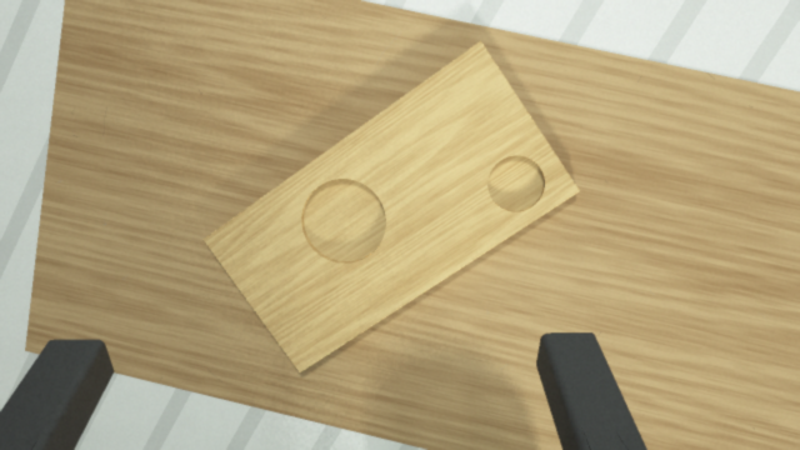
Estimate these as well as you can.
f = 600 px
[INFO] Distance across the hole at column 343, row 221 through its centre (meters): 0.043
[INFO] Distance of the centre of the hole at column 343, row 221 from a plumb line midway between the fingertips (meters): 0.031
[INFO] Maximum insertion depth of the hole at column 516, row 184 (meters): 0.005
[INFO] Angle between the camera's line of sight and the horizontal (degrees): 80
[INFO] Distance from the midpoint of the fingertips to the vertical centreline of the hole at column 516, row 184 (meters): 0.056
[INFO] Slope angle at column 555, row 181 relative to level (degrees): 0
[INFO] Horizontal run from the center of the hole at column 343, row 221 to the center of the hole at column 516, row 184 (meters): 0.087
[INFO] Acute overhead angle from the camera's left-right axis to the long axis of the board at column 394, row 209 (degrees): 35
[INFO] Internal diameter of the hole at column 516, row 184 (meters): 0.027
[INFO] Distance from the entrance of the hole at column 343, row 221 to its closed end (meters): 0.005
